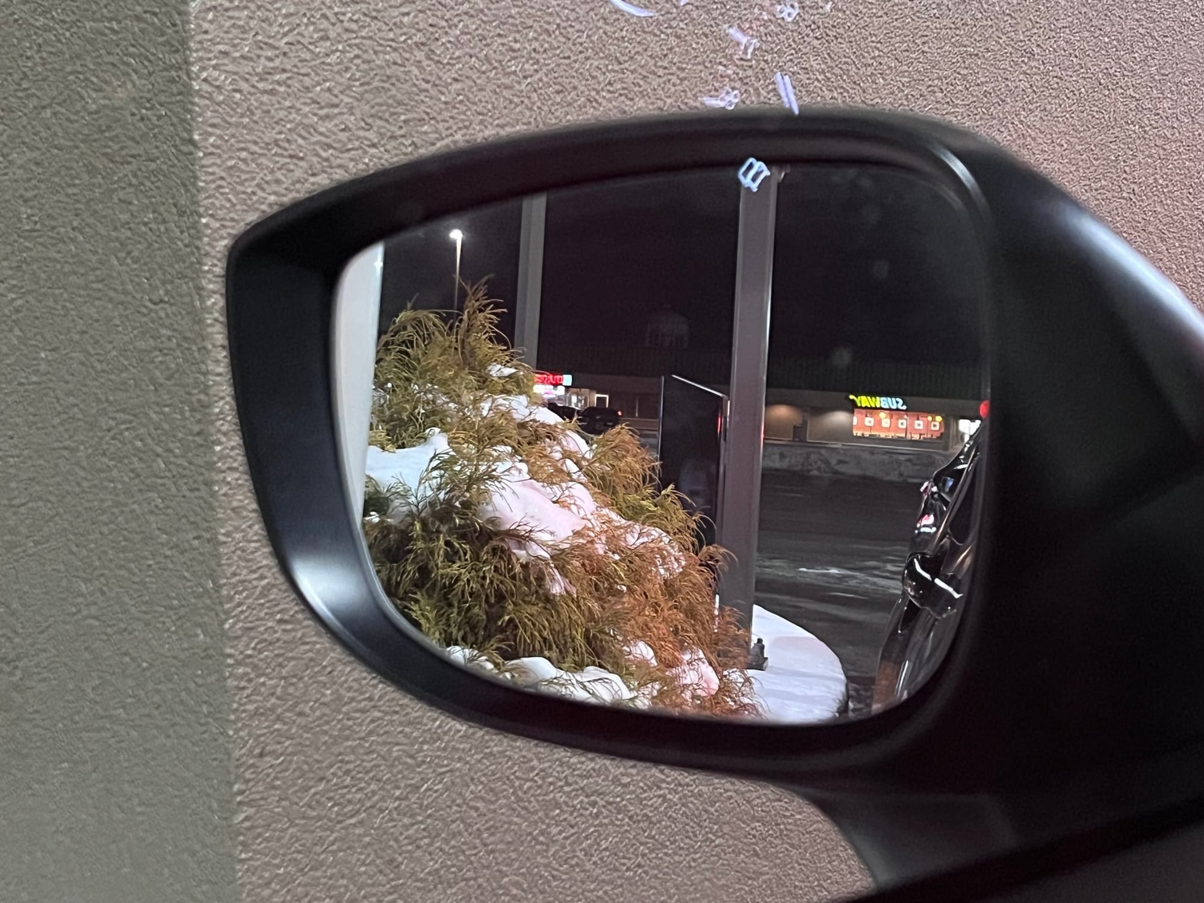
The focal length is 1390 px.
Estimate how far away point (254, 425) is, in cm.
35.0
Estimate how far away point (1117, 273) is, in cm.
23.4
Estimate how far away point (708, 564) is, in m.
0.41
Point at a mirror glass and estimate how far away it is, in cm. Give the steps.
Pixel: (674, 438)
Endpoints: (342, 424), (982, 443)
Size in the image = sqrt((982 - 342)**2 + (443 - 424)**2) = 640 px
Physical size ~ 17.5 cm
Distance = focal length * physical size / size in the image = 1390 * 17.5 / 640 = 38.0 cm
